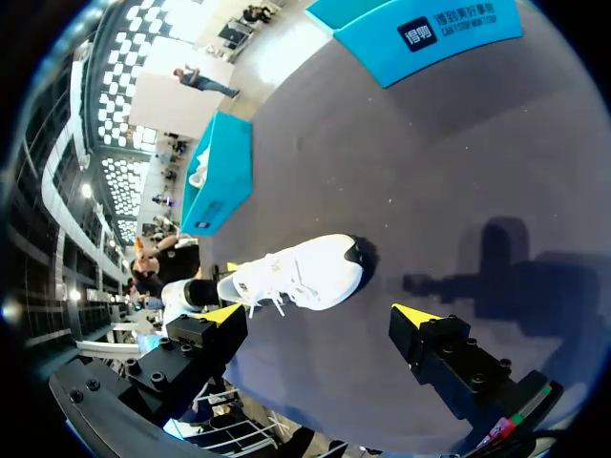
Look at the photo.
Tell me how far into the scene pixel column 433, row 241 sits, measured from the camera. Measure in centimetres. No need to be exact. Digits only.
22
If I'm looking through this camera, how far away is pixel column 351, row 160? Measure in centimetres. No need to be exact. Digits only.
31
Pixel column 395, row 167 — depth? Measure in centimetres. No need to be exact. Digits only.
26
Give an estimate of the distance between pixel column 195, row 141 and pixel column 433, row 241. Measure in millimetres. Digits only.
7318
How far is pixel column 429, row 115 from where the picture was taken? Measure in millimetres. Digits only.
219
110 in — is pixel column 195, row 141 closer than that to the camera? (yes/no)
no
